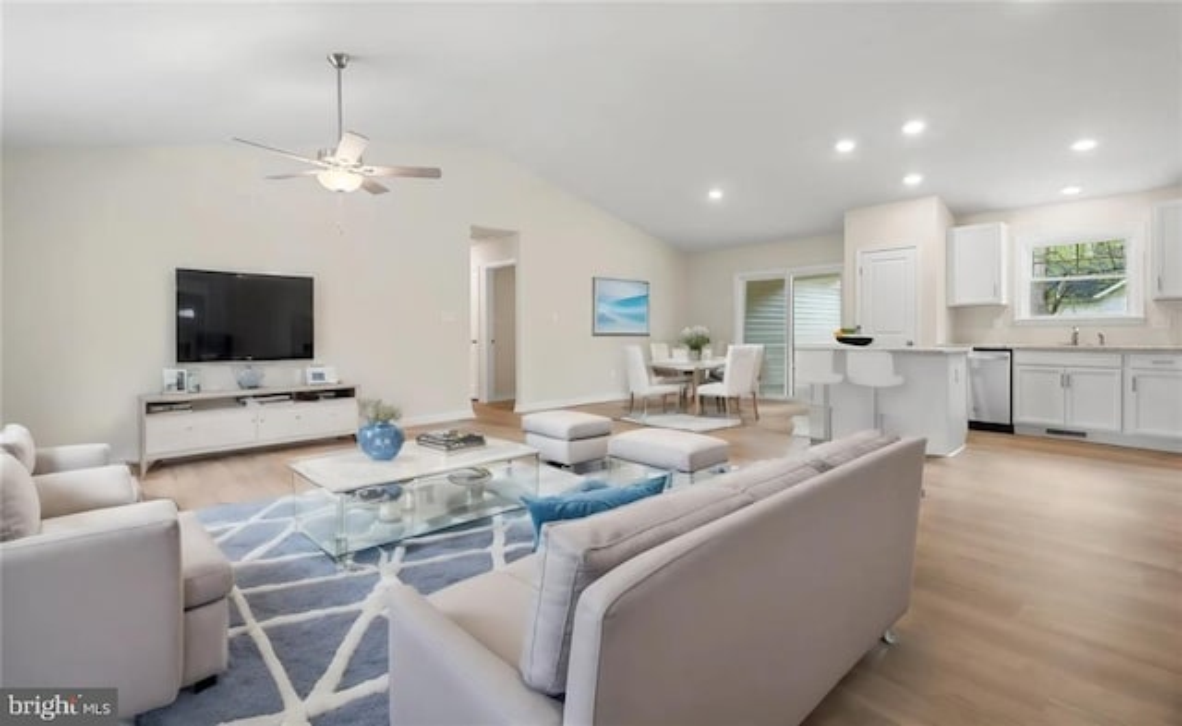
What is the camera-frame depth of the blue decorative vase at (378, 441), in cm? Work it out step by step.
Opposite edges: (356, 440), (405, 440)
True span parallel to the image plane ≈ 26.2 cm
Apparent span = 405 − 356 = 49 px
Focal length ≈ 570 px
Distance from the camera = focal length × true span / apparent span = 570 × 26.2 / 49 = 304.8 cm
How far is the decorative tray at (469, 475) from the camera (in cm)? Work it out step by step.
Opposite edges: (448, 480), (492, 473)
True span parallel to the image plane ≈ 27.4 cm
Apparent span = √((492 − 448)² + (480 − 473)²) = 45 px
Distance from the camera = focal length × true span / apparent span = 570 × 27.4 / 45 = 347.1 cm
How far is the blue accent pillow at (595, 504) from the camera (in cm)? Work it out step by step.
Opposite edges: (529, 519), (668, 484)
True span parallel to the image plane ≈ 38.2 cm
Apparent span = √((668 − 529)² + (519 − 484)²) = 143 px
Distance from the camera = focal length × true span / apparent span = 570 × 38.2 / 143 = 152.3 cm
